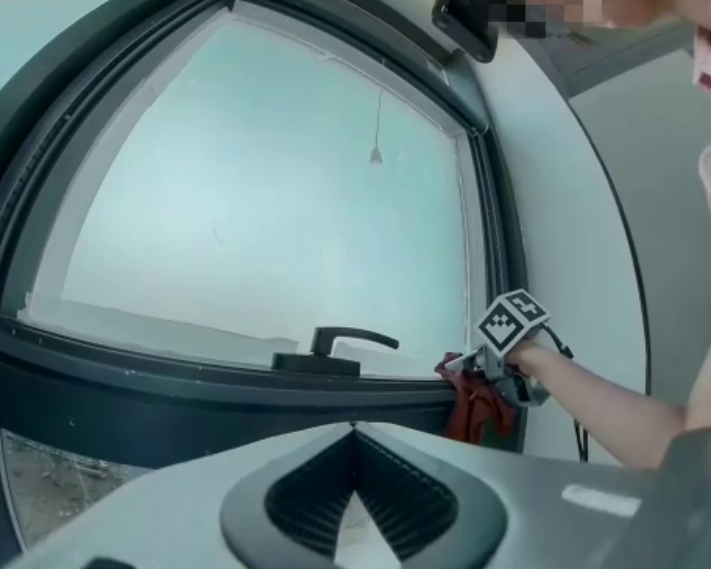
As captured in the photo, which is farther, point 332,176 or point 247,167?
point 332,176

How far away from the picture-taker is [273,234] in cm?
32.4

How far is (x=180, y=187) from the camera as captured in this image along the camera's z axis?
0.872ft

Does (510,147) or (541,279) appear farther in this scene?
(510,147)

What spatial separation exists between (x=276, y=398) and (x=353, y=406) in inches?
3.67

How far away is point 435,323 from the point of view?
0.471m

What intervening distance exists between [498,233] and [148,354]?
0.690m

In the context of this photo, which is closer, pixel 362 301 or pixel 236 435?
pixel 236 435

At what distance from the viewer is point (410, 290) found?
44.7 centimetres

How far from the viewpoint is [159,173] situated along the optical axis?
25.3cm

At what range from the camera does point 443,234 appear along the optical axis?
547 mm

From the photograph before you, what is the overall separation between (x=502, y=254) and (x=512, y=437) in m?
0.419

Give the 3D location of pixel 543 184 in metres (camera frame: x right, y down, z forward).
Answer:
(0.509, -0.282, 0.535)

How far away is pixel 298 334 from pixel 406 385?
0.558 feet

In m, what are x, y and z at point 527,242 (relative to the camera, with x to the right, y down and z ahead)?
(0.445, -0.117, 0.542)

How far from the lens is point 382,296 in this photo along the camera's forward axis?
40.6 centimetres

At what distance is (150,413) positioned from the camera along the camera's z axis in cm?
14.9

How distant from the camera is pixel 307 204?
36.4cm

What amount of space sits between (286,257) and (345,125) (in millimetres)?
329

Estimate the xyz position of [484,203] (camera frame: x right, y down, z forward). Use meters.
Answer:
(0.342, -0.221, 0.584)

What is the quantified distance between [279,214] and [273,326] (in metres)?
0.164

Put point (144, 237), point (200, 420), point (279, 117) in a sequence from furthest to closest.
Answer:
1. point (279, 117)
2. point (144, 237)
3. point (200, 420)

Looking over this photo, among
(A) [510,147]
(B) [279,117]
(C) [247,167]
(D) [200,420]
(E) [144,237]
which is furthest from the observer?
(A) [510,147]
